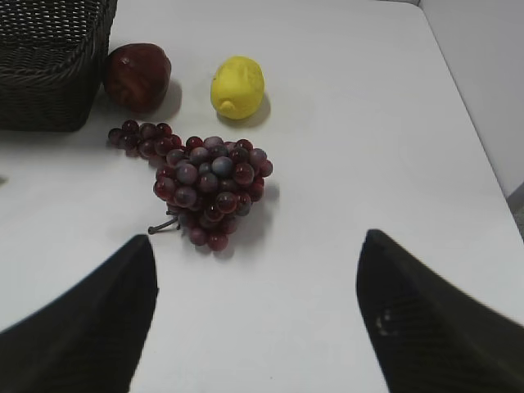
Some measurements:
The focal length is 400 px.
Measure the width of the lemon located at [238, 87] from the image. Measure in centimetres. Close to 6.2 centimetres.
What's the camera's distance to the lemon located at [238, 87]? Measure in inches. 17.4 inches or so.
